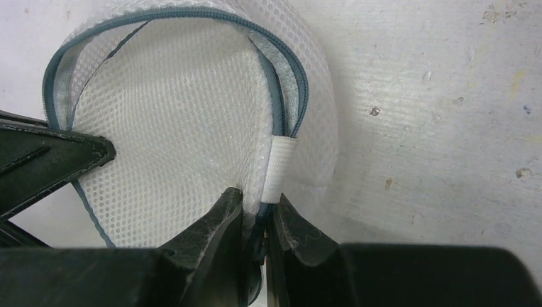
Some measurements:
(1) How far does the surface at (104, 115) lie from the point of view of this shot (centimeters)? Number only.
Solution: 19.0
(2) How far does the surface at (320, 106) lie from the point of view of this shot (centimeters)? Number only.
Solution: 16.2
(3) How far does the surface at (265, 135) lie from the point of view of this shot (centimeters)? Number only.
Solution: 12.5
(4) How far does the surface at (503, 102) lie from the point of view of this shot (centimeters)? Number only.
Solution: 15.9
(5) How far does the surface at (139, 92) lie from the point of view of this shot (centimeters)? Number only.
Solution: 18.2
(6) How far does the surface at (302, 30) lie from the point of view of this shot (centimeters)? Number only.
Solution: 15.6
